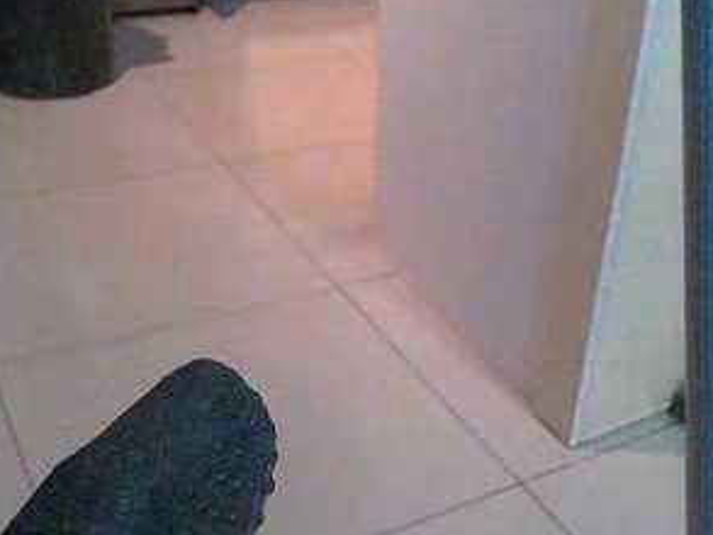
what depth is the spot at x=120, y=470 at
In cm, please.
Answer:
about 7.9 cm
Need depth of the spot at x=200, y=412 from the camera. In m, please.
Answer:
about 0.088 m
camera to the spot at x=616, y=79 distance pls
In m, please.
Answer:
about 1.019 m
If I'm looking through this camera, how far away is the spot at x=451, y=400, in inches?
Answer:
about 49.8 in
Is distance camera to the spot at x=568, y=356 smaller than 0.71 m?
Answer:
nope
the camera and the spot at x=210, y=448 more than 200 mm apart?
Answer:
nope
